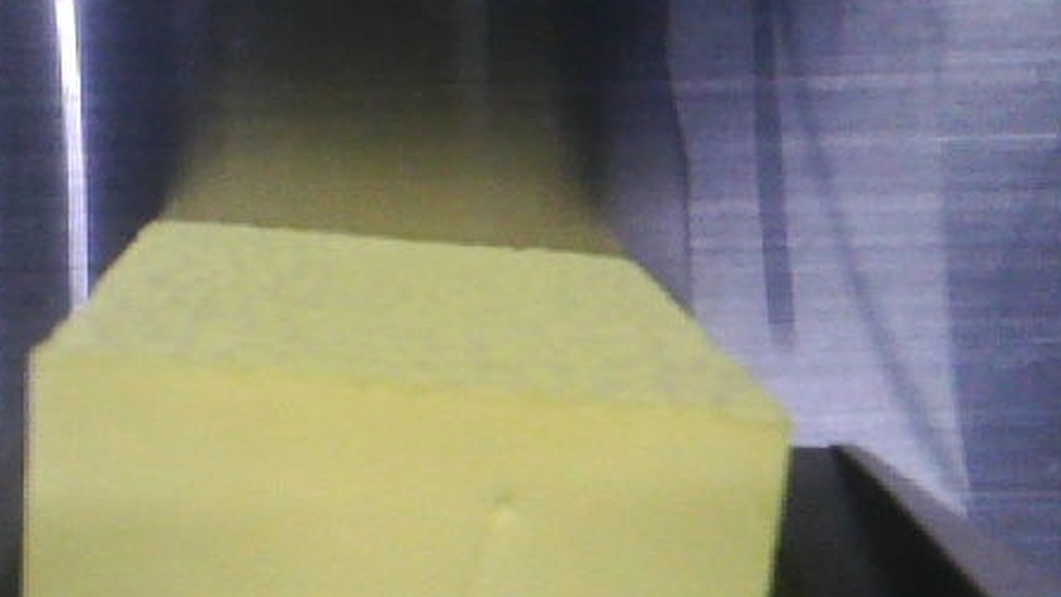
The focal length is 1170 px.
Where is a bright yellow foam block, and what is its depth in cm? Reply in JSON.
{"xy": [401, 522], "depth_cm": 8.6}
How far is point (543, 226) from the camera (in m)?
0.141
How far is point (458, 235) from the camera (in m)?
0.141
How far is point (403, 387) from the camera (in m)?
0.086
